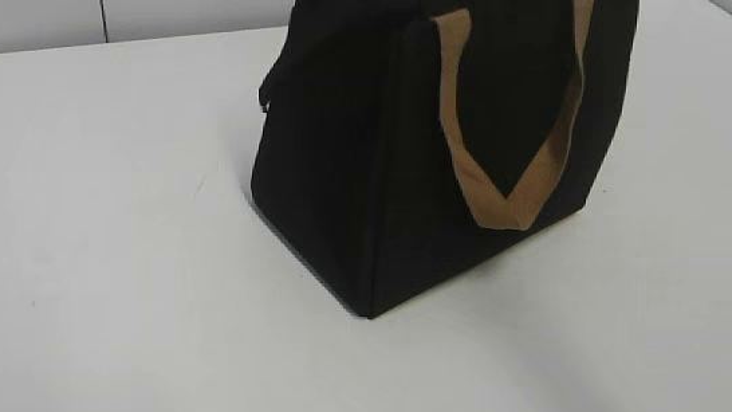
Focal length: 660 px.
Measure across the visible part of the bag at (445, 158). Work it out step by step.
Real size ~ 28.6 cm
Opposite edges: (256, 158), (602, 158)
Size in the image = 602 - 256 = 346 px
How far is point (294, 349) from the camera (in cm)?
46.7
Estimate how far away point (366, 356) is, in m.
0.472
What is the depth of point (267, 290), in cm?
50.4
